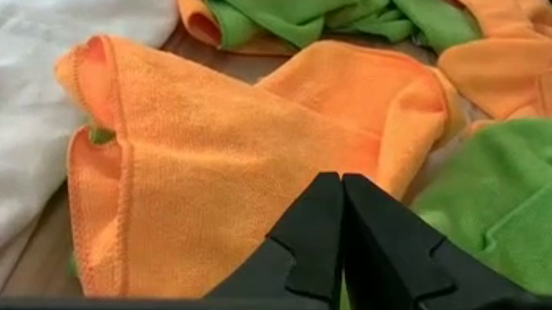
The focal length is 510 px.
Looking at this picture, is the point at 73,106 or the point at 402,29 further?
the point at 402,29

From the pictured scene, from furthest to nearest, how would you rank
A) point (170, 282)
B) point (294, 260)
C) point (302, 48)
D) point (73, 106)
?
point (302, 48)
point (73, 106)
point (170, 282)
point (294, 260)

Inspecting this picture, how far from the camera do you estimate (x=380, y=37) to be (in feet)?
1.71

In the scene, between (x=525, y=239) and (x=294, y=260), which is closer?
(x=294, y=260)

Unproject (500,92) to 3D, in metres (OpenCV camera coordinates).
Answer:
(0.206, -0.057, 0.457)

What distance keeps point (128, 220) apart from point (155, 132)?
5.4 centimetres

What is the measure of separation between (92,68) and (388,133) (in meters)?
0.19

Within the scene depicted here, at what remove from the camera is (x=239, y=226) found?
26.2 centimetres

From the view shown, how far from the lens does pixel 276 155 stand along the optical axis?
299 mm

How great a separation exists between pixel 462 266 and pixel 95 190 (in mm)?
219

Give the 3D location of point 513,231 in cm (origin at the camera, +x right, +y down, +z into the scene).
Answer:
(15.6, 5.0, 33.5)

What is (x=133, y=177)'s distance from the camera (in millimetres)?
246

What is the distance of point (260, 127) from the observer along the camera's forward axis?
12.16 inches

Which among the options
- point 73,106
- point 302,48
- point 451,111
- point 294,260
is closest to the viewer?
point 294,260

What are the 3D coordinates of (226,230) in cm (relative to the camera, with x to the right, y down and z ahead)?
(-2.4, 3.7, 25.8)

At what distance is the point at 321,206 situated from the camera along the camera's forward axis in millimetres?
87

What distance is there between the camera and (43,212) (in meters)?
0.31

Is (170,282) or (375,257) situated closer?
(375,257)

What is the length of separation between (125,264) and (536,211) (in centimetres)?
26.5

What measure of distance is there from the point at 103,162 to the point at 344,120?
0.612ft

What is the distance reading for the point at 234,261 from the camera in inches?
10.07

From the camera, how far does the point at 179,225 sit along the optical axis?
0.25 m

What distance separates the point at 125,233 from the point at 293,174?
0.336 ft
